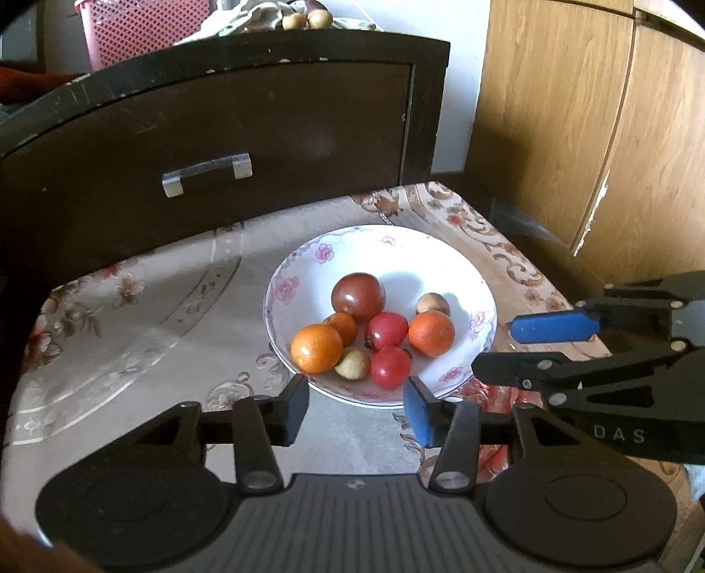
Which is the far one, the point at (170,79) or the point at (178,300)? the point at (178,300)
Compute the depth of the point at (339,437) in camera coordinates. Roughly is fine. Write numbers in words. twenty-two centimetres
Compute the depth of the point at (151,448) in camera coordinates. Roughly is fine. Write numbers in words. six centimetres
Estimate the distance from the camera to the point at (343,173). Roughly is fine. Write numbers in words. thirty-six centimetres
